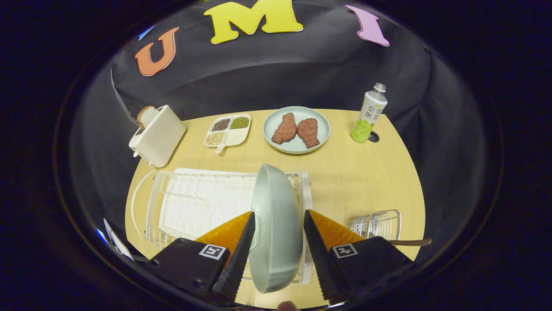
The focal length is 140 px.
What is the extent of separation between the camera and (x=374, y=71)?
1.204 feet

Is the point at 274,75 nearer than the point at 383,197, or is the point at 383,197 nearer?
the point at 383,197

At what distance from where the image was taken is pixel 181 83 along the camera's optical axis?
1.370ft

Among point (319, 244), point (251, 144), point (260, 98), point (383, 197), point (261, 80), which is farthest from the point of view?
point (260, 98)

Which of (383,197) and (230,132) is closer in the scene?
(383,197)

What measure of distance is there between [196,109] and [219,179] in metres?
0.511

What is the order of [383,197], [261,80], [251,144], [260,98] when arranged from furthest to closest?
[260,98], [261,80], [251,144], [383,197]

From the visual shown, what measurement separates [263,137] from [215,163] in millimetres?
178

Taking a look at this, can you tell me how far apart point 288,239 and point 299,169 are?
10.40 inches

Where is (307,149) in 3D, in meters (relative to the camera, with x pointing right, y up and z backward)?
(0.072, 0.028, -0.356)

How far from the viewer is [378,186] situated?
29.3cm

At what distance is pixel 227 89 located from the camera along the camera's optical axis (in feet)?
1.651

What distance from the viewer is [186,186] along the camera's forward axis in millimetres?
329

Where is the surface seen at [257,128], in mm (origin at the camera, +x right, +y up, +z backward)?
(-76, 118, -460)

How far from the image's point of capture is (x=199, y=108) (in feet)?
1.895

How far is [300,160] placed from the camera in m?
0.369

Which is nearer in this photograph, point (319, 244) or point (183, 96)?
point (319, 244)

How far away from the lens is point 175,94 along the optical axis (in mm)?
462

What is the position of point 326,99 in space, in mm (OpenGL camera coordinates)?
(213, 308, -557)

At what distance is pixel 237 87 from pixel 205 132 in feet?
0.841

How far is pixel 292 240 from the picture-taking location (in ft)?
0.323

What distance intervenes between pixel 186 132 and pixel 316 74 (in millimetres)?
624

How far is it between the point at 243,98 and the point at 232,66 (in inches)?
7.39
